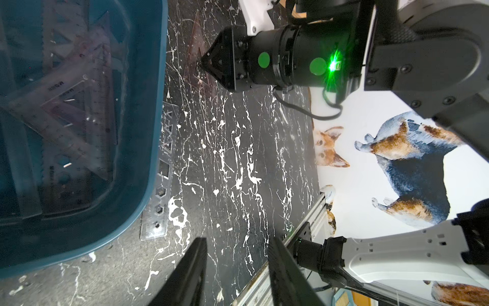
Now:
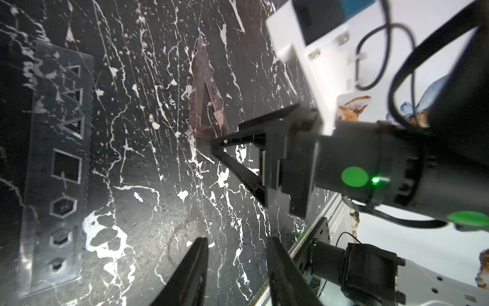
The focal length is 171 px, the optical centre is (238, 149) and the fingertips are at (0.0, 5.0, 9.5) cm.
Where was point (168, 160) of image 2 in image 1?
[209, 168]
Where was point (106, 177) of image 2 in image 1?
[179, 176]
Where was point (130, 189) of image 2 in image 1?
[190, 185]
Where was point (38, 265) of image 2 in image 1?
[149, 224]
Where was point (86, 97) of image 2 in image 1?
[174, 129]
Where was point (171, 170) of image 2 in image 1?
[210, 175]
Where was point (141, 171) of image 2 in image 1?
[195, 174]
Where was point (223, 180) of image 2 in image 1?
[239, 184]
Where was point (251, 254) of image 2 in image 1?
[254, 241]
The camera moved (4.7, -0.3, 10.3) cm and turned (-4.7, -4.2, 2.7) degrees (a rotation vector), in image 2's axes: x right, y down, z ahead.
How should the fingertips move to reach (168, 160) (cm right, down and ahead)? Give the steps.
Same point in image 1: (209, 168)
Lens distortion: small
Corrected for the turn = (209, 168) rotated by (4.7, 4.2, -2.7) degrees = (222, 155)
Disparity in x = 222 − 168 = 54 px
Pixels from centre = 222 − 238 = -16 px
Depth = (focal length × move right − pixels from centre × move ahead) / disparity = (171 × 4.7 − (-16) × 10.3) / 54 = (803.7 − (-164.8)) / 54 = 968.5 / 54 = 17.9 cm
Right of the camera ≈ -7.4 cm
Down from the camera ≈ 1.0 cm
Offset = (right, down, depth) − fingertips = (-7.4, 1.0, 17.9) − (0.0, 5.0, 9.5) = (-7.4, -4.0, 8.4) cm
Is that point where the fingertips would close? no
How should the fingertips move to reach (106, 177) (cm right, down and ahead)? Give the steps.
Same point in image 1: (179, 176)
Lens distortion: small
Corrected for the turn = (179, 176) rotated by (4.7, 4.2, -2.7) degrees = (194, 164)
Disparity in x = 194 − 106 = 88 px
Pixels from centre = 194 − 238 = -44 px
Depth = (focal length × move right − pixels from centre × move ahead) / disparity = (171 × 4.7 − (-44) × 10.3) / 88 = (803.7 − (-453.2)) / 88 = 1256.9 / 88 = 14.3 cm
Right of the camera ≈ -11.1 cm
Down from the camera ≈ 2.2 cm
Offset = (right, down, depth) − fingertips = (-11.1, 2.2, 14.3) − (0.0, 5.0, 9.5) = (-11.1, -2.8, 4.8) cm
Is that point where the fingertips would close? no
